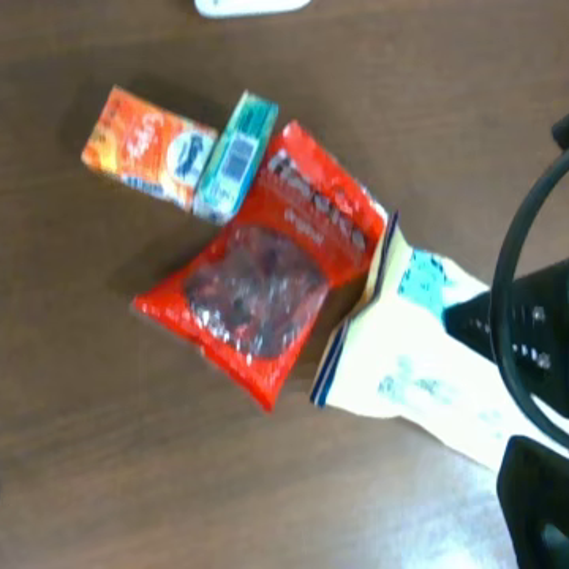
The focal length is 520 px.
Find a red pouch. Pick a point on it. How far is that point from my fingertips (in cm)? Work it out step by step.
Where the fingertips would meet: pixel (245, 467), depth ≈ 9.5 cm
Red pouch: pixel (237, 302), depth ≈ 32.6 cm
Forward = object depth - fingertip depth = 32.6 - 9.5 = 23.1 cm
Right of the fingertips ≈ -0.7 cm
Down from the fingertips ≈ -2.3 cm
Distance = √(forward² + right² + down²) = √(23.1² + (-0.7)² + (-2.3)²) = 23.2 cm
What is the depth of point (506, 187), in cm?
40.2
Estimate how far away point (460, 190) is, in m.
0.395
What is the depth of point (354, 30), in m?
0.388
